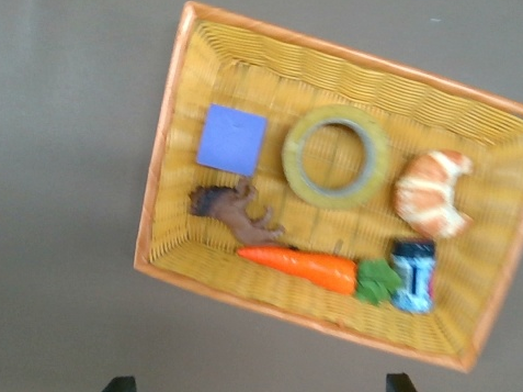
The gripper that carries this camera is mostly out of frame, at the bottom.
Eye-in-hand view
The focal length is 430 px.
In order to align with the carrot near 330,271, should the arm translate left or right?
Right
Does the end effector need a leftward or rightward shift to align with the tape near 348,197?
Right
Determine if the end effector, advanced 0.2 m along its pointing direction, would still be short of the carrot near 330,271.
Yes
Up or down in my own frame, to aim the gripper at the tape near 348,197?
Up
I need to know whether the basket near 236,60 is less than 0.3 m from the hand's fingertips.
No
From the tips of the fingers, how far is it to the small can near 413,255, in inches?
13.4 in
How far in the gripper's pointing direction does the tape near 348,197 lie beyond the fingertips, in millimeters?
312 mm
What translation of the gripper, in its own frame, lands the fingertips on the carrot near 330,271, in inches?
Right: 2.3 in; down: 1.1 in; forward: 12.6 in
